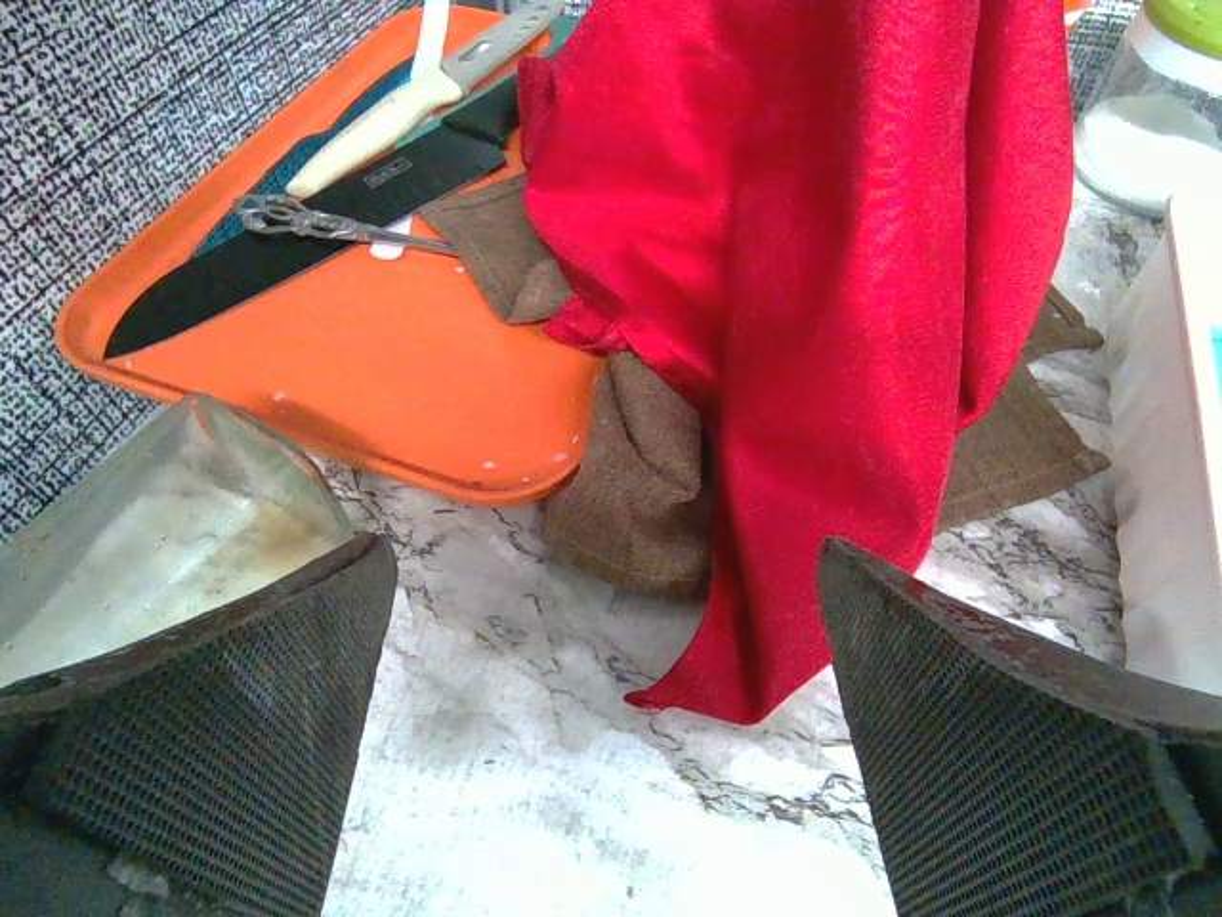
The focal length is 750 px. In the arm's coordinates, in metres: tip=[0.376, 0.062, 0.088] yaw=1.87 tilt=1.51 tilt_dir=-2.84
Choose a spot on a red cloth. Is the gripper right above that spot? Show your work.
Red cloth: at (799, 201)
Spot straight below the gripper: (582, 693)
Gap right in the image ≈ 0.056 m
Gap up in the image ≈ 0.101 m
Image right, in the arm's axes = (cos(yaw), sin(yaw)) = (cos(1.87), sin(1.87)) = (-0.295, 0.956)
Image up, in the arm's axes = (-sin(yaw), cos(yaw)) = (-0.956, -0.295)
Move = gap right × image right + gap up × image up = 0.056 × (-0.295, 0.956) + 0.101 × (-0.956, -0.295) = (-0.113, 0.024) m
Target = tip + move = (0.376, 0.062) + (-0.113, 0.024) = (0.263, 0.086) m
Length of the move = √((-0.113)² + 0.024²) = 0.116 m
Lined up (within 0.02 m)? 0.116 ≥ 0.02, so no
